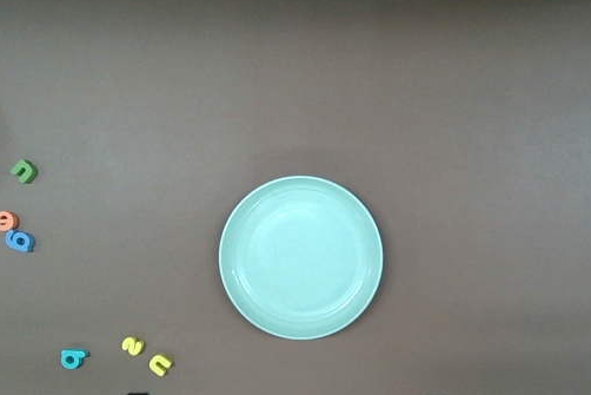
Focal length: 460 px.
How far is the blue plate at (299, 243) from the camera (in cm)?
55.9
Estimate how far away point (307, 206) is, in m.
0.57
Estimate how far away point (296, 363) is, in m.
0.59
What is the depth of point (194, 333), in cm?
59.1
